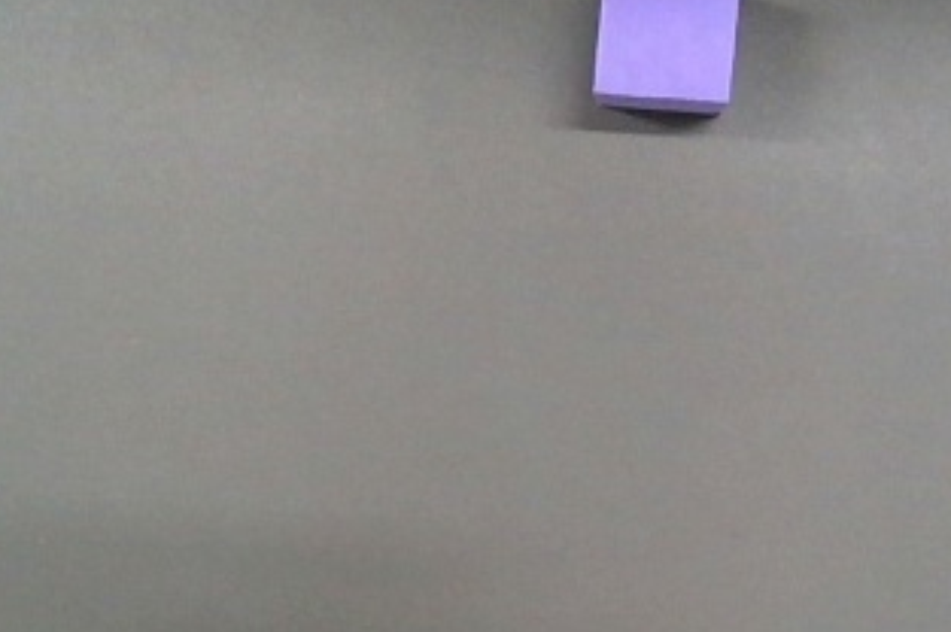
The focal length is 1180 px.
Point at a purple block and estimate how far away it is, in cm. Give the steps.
Pixel: (666, 44)
Endpoints: (601, 30), (734, 41)
Apparent size = √((734 − 601)² + (41 − 30)²) = 133 px
True size ≈ 5.9 cm
Depth = focal length × true size ÷ apparent size = 1180 × 5.9 ÷ 133 = 52.3 cm
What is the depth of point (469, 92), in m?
0.591
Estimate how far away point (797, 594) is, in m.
0.614
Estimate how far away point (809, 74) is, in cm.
57.5
